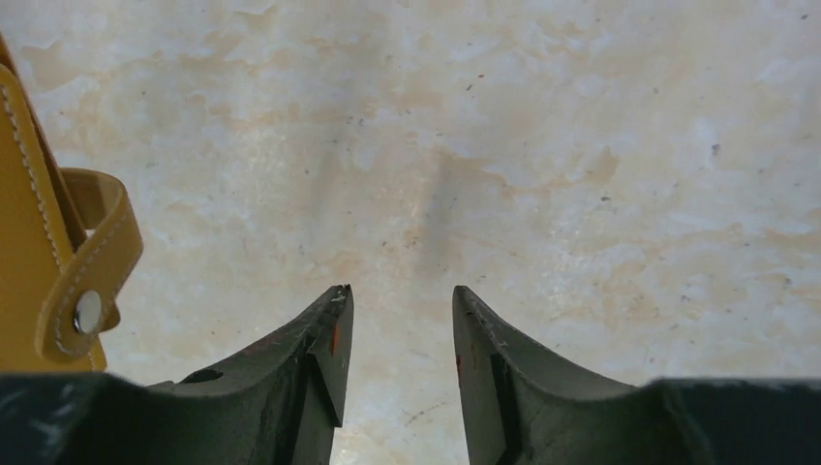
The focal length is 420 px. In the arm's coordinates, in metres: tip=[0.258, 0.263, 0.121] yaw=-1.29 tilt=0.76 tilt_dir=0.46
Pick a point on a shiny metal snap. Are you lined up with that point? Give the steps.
Shiny metal snap: pixel (89, 305)
Where the gripper would land if lowered vertically: (432, 247)
Gap right in the picture ≈ -0.064 m
Gap up in the picture ≈ 0.009 m (measured in the arm's xy plane; from this camera angle, the point appears below the landing spot)
Picture right, in the arm's axes = (cos(yaw), sin(yaw)) = (cos(-1.29), sin(-1.29)) = (0.277, -0.961)
Picture up, in the arm's axes = (-sin(yaw), cos(yaw)) = (0.961, 0.277)
Move = gap right × picture right + gap up × picture up = -0.064 × (0.277, -0.961) + 0.009 × (0.961, 0.277) = (-0.009, 0.064) m
New position = tip + move = (0.258, 0.263) + (-0.009, 0.064) = (0.249, 0.327) m
Distance to move = √((-0.009)² + 0.064²) = 0.065 m
Lined up (within 0.02 m)? 0.065 ≥ 0.02, so no
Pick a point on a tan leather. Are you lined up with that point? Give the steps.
Tan leather: pixel (58, 263)
Where the gripper would land if lowered vertically: (432, 247)
Gap right in the picture ≈ -0.069 m
Gap up in the picture ≈ 0.020 m (measured in the arm's xy plane; from this camera angle, the point appears below the landing spot)
Picture right, in the arm's axes = (cos(yaw), sin(yaw)) = (cos(-1.29), sin(-1.29)) = (0.277, -0.961)
Picture up, in the arm's axes = (-sin(yaw), cos(yaw)) = (0.961, 0.277)
Move = gap right × picture right + gap up × picture up = -0.069 × (0.277, -0.961) + 0.020 × (0.961, 0.277) = (0.000, 0.072) m
New position = tip + move = (0.258, 0.263) + (0.000, 0.072) = (0.258, 0.335) m
Distance to move = √(0.000² + 0.072²) = 0.072 m
Lined up (within 0.02 m)? 0.072 ≥ 0.02, so no
